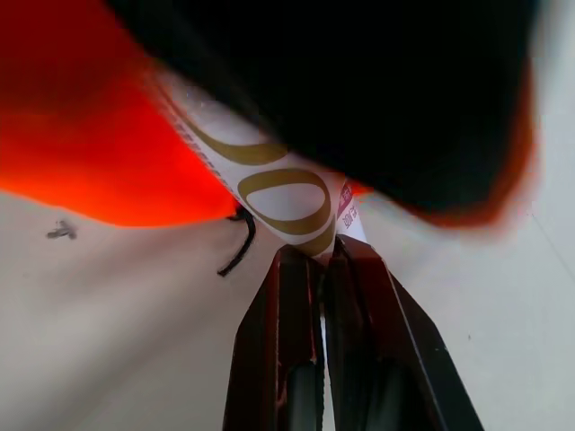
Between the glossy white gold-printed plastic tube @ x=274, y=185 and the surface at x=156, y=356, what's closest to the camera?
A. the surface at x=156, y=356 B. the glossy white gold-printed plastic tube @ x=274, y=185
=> B
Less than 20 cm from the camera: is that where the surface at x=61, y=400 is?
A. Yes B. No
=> A
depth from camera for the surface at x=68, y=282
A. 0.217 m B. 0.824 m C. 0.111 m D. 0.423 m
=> C
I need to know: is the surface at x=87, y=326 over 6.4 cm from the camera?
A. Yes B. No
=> A
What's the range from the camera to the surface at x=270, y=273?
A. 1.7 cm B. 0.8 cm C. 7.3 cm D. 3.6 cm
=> C
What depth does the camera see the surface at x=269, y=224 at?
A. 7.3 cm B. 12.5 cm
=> A
